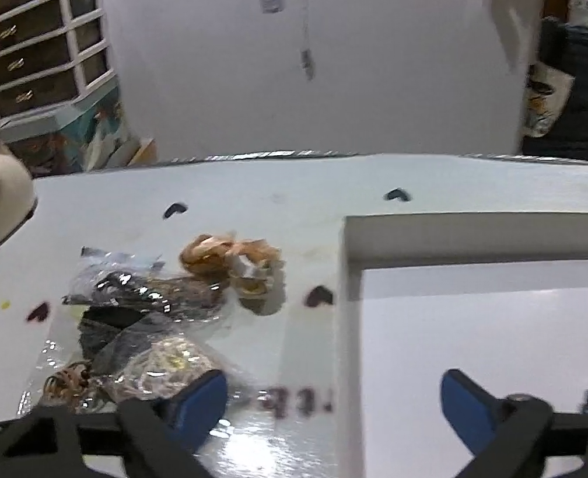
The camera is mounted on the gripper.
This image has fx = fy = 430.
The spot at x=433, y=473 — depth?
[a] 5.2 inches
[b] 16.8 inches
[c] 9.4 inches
[c]
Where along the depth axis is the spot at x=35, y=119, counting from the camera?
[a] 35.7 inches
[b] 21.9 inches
[a]
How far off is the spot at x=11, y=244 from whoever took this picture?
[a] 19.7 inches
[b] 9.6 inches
[a]
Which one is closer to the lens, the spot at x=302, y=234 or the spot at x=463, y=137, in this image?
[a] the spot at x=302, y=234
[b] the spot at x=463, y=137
[a]
